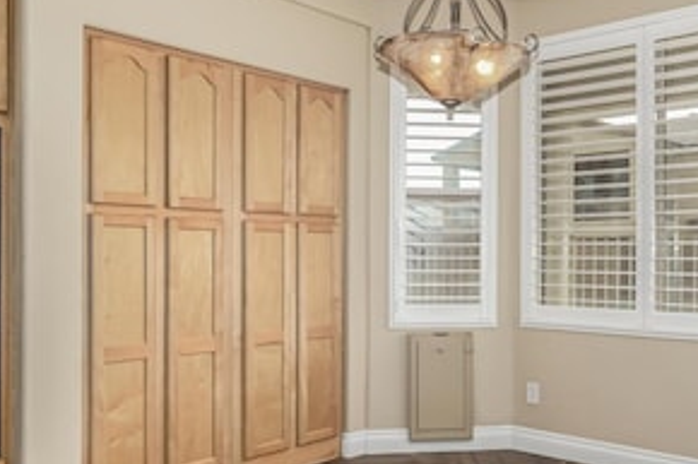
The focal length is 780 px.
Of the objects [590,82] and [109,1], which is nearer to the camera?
[109,1]

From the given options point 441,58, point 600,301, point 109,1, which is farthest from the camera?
point 600,301

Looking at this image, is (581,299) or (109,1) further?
(581,299)

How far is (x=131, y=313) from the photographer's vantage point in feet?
12.1

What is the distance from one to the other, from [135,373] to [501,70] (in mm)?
2156

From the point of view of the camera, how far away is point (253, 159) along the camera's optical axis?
4184 millimetres

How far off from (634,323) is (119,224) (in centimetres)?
265

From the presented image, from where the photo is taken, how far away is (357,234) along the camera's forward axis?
4.63m

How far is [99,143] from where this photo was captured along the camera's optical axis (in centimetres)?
359

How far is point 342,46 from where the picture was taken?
458 cm

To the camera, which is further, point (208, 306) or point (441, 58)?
point (208, 306)

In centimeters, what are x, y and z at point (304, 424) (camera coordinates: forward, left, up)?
(440, 23, -108)

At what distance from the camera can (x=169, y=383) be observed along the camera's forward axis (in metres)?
3.81

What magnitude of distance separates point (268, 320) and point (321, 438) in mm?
796

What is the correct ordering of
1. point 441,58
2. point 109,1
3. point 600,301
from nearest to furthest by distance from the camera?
point 441,58, point 109,1, point 600,301

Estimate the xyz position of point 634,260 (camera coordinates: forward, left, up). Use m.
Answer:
(4.07, -1.56, -0.16)

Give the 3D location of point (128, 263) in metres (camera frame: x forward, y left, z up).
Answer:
(3.68, 0.97, -0.15)

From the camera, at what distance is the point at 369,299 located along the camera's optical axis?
15.3 ft

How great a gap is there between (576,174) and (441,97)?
1778 mm

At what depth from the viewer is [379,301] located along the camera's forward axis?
4.66 metres

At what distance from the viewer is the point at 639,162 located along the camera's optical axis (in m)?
4.03

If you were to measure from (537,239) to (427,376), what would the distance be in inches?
41.5

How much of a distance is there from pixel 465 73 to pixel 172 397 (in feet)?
7.00
